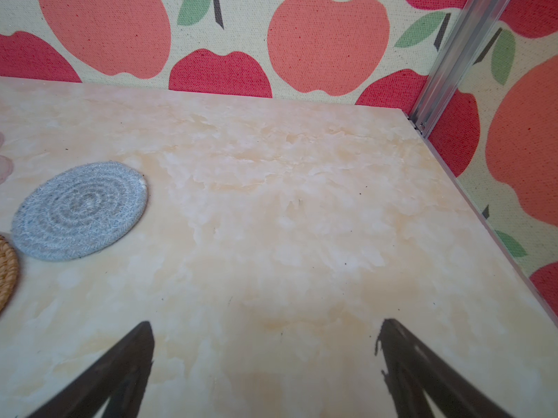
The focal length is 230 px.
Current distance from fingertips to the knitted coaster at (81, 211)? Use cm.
20.3 centimetres.
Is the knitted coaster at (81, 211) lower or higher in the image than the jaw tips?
Higher.
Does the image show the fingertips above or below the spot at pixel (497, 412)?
Above.
